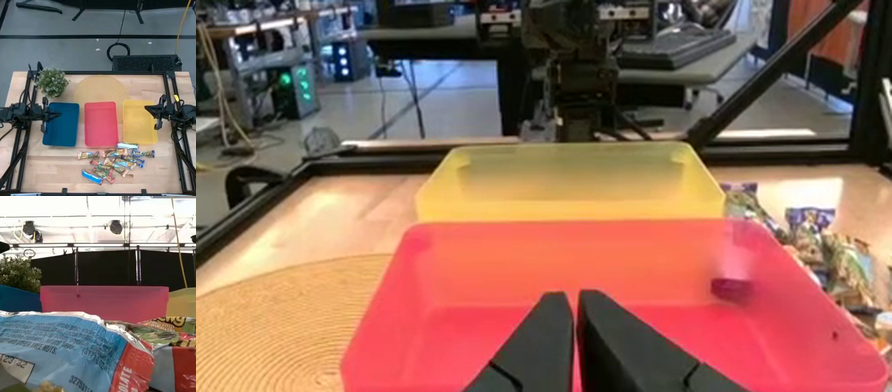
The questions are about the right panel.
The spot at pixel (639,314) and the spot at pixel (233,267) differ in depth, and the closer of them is the spot at pixel (639,314).
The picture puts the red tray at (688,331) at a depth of 40 centimetres.
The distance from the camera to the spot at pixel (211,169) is 376 centimetres.
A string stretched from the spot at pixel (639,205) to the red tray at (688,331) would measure 10 centimetres.
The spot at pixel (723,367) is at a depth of 37 centimetres.
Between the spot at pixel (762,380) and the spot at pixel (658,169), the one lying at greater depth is the spot at pixel (658,169).
